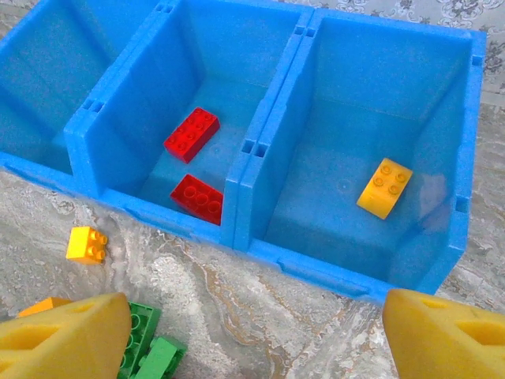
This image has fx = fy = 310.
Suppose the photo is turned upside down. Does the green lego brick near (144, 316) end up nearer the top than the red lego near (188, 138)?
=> yes
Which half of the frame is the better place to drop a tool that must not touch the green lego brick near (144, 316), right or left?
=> right
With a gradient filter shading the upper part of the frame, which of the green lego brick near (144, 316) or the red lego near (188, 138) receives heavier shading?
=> the red lego
